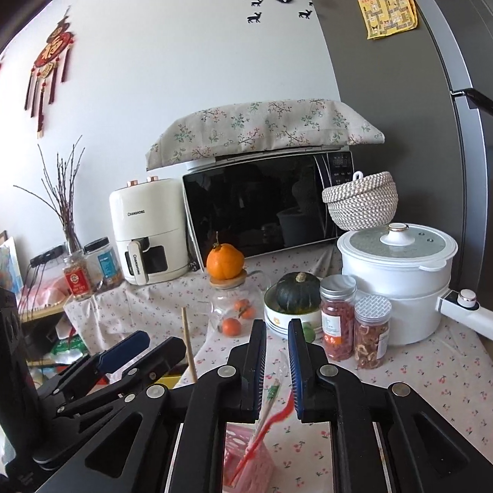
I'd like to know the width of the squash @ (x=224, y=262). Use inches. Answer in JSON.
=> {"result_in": 3.0}
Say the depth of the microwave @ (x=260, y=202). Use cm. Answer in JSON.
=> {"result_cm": 56.2}
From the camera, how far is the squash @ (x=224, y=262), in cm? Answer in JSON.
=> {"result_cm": 45.5}
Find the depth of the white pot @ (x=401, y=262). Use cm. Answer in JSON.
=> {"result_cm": 31.0}
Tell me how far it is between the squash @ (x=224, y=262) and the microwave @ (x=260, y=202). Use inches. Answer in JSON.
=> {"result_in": 7.7}
